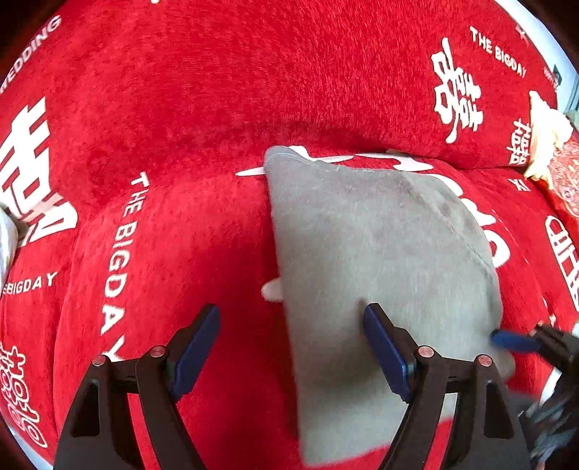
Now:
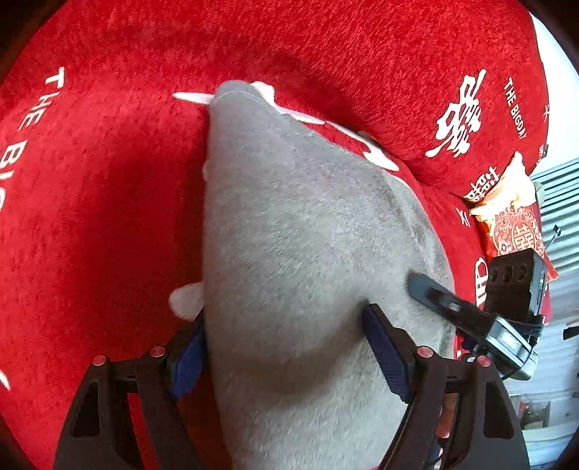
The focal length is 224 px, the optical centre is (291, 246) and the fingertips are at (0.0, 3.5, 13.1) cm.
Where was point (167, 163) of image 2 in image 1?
[247, 215]
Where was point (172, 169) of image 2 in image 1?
[251, 218]
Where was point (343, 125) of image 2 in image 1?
[371, 151]
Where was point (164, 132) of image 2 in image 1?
[239, 199]
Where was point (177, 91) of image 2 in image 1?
[237, 171]
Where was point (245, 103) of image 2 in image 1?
[283, 165]
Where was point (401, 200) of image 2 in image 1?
[422, 188]
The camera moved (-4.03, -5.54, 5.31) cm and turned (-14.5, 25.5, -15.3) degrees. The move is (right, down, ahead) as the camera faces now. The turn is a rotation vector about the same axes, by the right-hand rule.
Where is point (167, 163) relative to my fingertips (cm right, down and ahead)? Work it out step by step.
Match in image 1: (247, 215)
Lens distortion: too large to triangulate
Depth ≈ 13.0 cm
Right of the camera ≈ -8.6 cm
Down from the camera ≈ -5.8 cm
From the fingertips = (right, down, depth) - fingertips = (-8.6, -5.8, 13.0) - (0.0, 3.5, 13.1) = (-8.6, -9.3, -0.1) cm
Between the fingers? no
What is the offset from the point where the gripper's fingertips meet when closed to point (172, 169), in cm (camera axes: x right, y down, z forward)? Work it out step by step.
Match in image 1: (251, 218)
Lens distortion: too large to triangulate
Depth ≈ 13.1 cm
Right of the camera ≈ -8.1 cm
Down from the camera ≈ -5.3 cm
From the fingertips = (right, down, depth) - fingertips = (-8.1, -5.3, 13.1) - (0.0, 3.5, 13.1) = (-8.1, -8.8, 0.0) cm
Between the fingers? no
